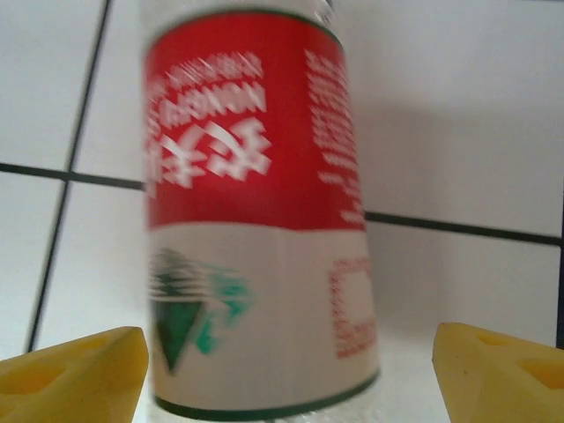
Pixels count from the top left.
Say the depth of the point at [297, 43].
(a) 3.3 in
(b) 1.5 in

a

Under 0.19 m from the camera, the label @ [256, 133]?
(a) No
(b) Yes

b

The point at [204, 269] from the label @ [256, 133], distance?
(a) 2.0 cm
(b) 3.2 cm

b

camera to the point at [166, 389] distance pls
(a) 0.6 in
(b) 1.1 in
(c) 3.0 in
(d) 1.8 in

c

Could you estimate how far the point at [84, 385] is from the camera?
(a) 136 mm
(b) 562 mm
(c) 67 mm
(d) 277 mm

c

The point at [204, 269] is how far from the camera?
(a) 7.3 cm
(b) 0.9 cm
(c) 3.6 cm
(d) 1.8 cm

a

